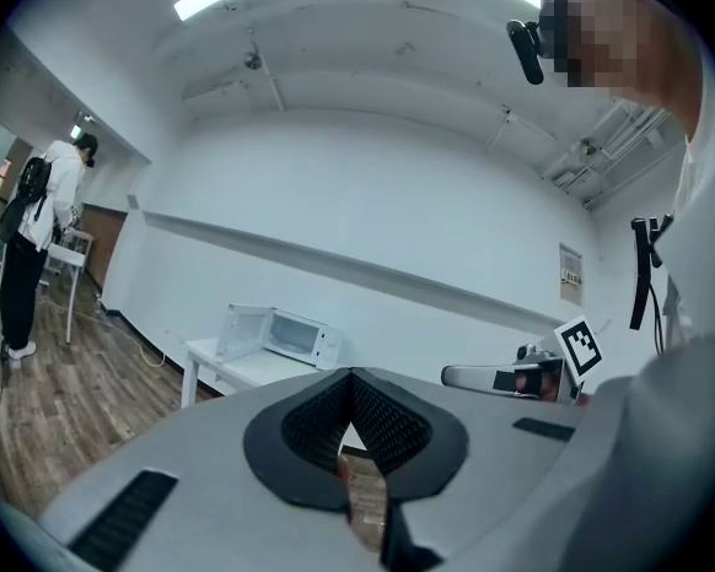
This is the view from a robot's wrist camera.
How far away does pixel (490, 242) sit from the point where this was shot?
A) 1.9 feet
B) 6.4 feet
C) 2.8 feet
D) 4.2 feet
D
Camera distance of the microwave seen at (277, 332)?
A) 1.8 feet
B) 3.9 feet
B
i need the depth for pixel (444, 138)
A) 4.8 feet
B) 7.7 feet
A
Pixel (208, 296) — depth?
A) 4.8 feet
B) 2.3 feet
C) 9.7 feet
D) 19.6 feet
A
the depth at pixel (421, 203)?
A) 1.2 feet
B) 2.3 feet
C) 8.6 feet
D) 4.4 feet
D
